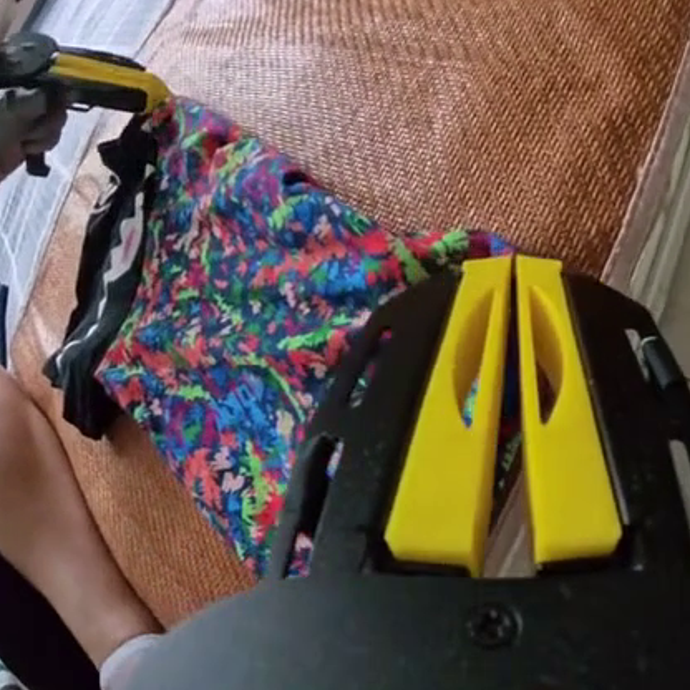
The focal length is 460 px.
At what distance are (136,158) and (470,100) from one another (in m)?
0.397

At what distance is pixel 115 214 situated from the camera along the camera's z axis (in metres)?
0.523

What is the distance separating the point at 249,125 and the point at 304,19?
0.124 meters

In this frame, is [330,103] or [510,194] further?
[330,103]

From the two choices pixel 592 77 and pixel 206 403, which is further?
pixel 206 403

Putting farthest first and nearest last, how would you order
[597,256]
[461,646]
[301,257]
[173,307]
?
[173,307] > [301,257] > [597,256] > [461,646]

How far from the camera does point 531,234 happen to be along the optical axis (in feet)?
0.794

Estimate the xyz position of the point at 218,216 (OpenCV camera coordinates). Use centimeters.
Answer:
(-11.2, -10.3, 39.4)

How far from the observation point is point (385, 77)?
1.075 feet

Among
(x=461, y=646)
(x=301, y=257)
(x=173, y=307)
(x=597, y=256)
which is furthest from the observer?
(x=173, y=307)

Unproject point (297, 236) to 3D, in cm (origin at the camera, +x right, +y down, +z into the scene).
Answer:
(-3.5, -7.3, 32.4)

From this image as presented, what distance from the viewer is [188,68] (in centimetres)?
54.4

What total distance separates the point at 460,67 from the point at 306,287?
18.7 cm

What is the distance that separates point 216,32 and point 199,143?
0.218 m

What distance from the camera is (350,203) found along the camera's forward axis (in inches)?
12.79

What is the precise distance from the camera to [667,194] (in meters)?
0.222

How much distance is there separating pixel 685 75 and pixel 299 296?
292 mm

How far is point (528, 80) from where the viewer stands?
0.826 ft

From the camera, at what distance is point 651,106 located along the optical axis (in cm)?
20.9

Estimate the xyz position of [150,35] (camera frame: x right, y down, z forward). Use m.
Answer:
(-0.371, -0.477, 0.674)

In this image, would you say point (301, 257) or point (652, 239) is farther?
point (301, 257)

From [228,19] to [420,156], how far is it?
16.59 inches

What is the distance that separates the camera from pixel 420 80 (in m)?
0.306
